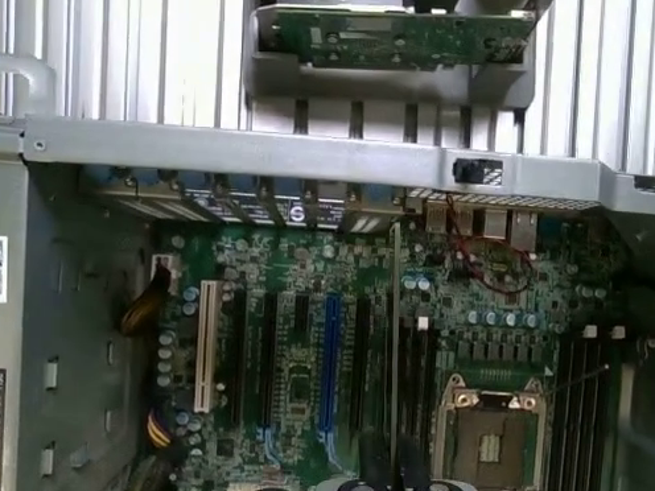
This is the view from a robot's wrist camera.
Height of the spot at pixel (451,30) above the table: 7.1 centimeters
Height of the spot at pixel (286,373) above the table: 2.0 centimeters
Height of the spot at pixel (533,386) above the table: 2.3 centimeters
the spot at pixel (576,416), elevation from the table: 2.4 centimeters
